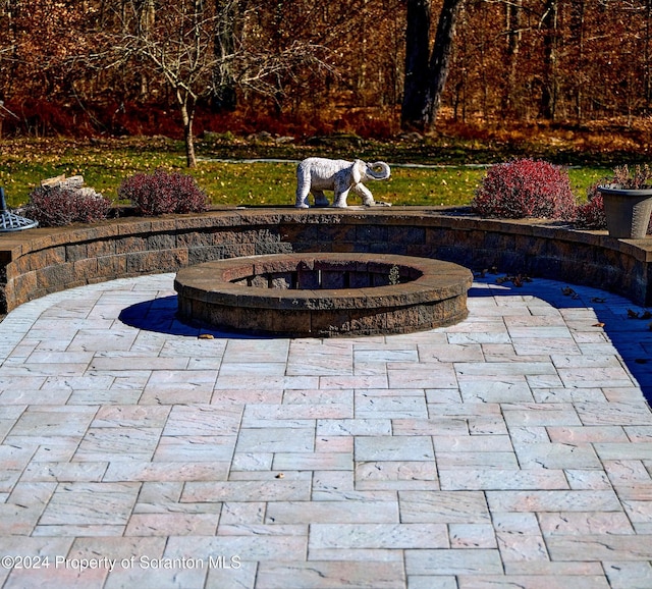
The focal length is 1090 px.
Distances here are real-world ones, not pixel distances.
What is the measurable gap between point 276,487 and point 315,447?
688 mm

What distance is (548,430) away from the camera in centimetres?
725

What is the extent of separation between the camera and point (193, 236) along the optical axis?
12789 mm

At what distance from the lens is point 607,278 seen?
11438 millimetres

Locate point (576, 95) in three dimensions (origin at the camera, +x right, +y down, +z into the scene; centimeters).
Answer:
(711, -566, 3095)

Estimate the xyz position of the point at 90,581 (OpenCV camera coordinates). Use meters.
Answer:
(-1.13, 1.37, 5.21)

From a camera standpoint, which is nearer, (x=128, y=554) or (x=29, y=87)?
(x=128, y=554)

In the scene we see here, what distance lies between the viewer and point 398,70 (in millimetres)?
30828

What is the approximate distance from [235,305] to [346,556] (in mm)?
4461

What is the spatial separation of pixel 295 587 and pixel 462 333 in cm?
490

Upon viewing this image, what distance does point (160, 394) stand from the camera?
807 centimetres

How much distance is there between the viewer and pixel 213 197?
1644cm

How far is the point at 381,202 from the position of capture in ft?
47.3

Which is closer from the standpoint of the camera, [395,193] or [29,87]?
[395,193]

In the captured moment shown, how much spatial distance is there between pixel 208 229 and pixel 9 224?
2371mm

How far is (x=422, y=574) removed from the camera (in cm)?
528

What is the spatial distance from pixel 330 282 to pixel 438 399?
372 cm

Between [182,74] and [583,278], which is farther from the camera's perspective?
[182,74]

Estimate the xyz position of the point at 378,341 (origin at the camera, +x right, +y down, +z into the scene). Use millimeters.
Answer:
(455, 411, 9453)

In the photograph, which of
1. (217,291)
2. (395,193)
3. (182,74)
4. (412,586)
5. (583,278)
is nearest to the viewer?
(412,586)

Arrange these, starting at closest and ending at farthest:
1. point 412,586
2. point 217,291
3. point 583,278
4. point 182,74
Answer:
1. point 412,586
2. point 217,291
3. point 583,278
4. point 182,74

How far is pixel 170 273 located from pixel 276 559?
24.7 ft

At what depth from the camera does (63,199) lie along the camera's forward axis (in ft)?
39.7
